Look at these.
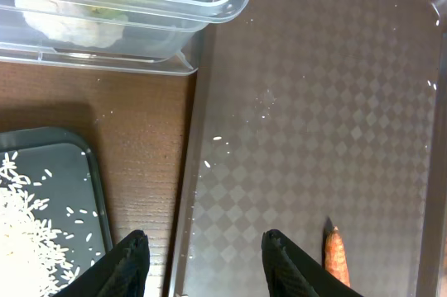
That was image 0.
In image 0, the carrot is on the right.
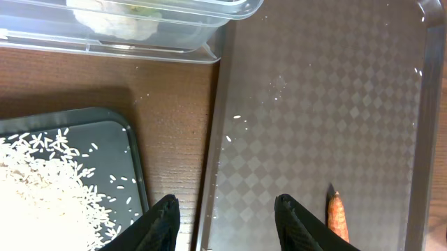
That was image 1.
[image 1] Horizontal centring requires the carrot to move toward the left.
